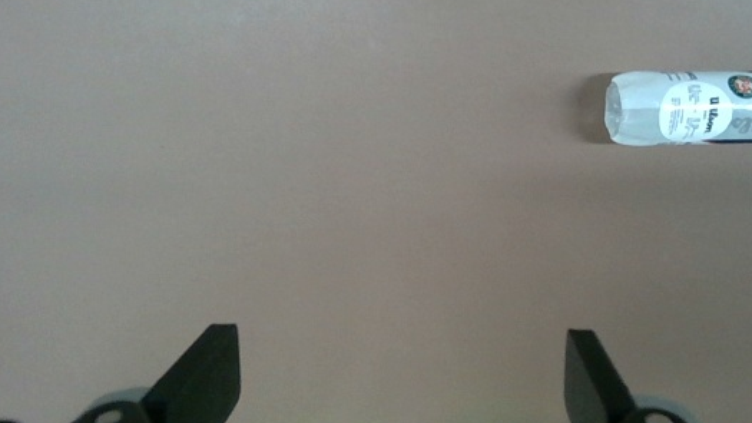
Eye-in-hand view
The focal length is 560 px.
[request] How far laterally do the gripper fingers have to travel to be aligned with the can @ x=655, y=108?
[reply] Right by 8 inches.
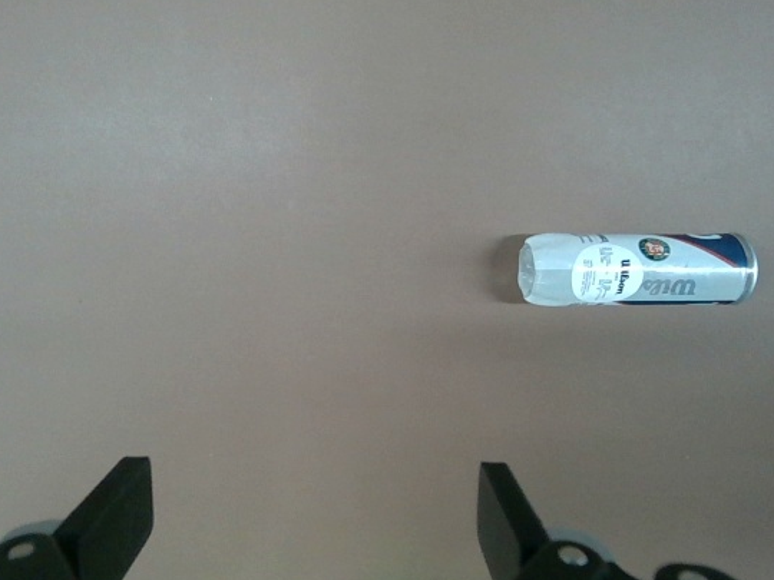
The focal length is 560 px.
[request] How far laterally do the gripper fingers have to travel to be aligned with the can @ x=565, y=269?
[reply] Right by 9 inches.
